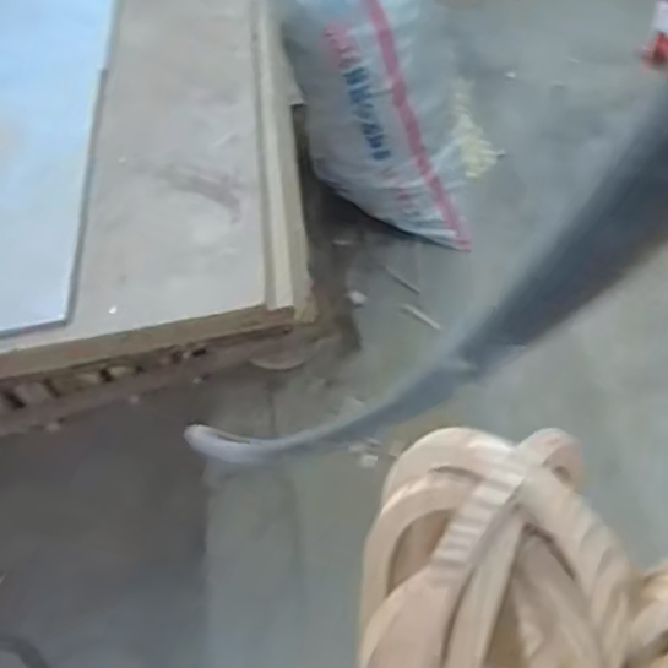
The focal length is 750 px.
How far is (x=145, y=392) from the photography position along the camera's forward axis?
1537 millimetres

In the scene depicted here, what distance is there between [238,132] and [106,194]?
17.1 cm

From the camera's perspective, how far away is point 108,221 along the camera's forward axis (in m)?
0.827

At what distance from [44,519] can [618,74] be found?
169.3 cm

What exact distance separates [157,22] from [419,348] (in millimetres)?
866

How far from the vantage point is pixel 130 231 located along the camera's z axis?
82.1cm

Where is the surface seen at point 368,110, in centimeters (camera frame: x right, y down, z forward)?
(6.5, -42.8, 139.6)

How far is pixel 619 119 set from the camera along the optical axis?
191.8 cm

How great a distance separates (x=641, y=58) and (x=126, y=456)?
159.2 cm

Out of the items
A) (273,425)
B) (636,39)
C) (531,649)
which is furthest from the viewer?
(636,39)

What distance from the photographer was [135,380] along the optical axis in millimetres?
1543

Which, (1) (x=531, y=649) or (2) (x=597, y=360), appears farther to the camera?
(2) (x=597, y=360)

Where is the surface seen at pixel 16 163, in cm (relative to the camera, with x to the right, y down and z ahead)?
(-37.5, -21.1, 95.7)

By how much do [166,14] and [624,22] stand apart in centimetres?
139.3

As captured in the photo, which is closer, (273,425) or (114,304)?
(114,304)

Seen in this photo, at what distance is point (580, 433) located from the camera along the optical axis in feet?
4.494

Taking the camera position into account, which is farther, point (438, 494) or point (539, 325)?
point (539, 325)

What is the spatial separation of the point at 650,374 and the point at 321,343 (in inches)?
25.50

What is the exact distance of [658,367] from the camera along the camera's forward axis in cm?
142.7

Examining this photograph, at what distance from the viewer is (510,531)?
0.374 meters

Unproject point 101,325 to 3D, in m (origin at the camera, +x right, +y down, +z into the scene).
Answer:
(-0.222, -0.014, 0.790)

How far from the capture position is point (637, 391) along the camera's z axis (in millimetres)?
1401

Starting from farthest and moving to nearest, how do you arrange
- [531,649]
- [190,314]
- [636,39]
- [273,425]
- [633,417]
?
1. [636,39]
2. [273,425]
3. [633,417]
4. [190,314]
5. [531,649]
